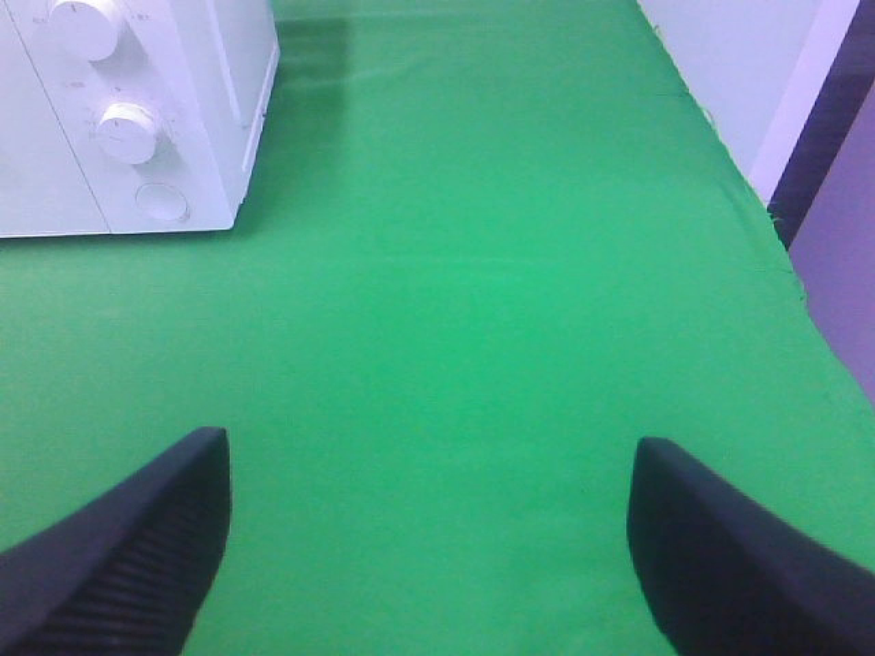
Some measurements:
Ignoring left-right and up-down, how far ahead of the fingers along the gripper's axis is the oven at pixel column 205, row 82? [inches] about 15.4 in
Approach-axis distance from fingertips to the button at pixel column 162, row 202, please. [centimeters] about 39.7 cm
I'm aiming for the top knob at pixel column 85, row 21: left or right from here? left
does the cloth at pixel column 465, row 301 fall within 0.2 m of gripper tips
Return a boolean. false
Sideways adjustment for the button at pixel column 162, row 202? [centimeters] 19.3 cm left
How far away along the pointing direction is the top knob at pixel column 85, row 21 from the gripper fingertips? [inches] about 12.8 in
